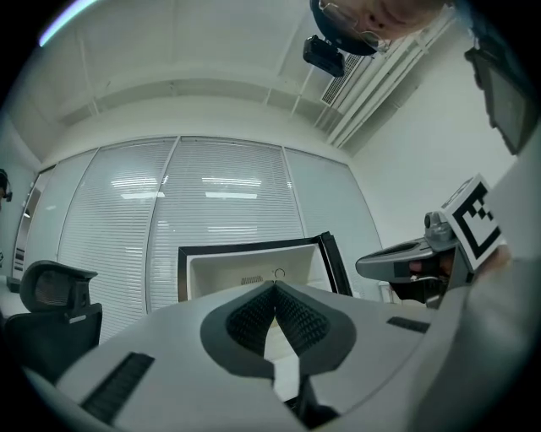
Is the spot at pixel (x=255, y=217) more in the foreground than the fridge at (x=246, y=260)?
No.
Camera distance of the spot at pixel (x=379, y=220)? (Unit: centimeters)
138.0 cm.
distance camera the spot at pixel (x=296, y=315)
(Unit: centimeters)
7.0 cm.
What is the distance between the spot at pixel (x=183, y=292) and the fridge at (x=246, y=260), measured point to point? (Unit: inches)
7.5 in.
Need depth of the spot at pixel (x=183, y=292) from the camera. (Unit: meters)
0.228 m.
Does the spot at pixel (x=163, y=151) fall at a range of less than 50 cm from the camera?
No.
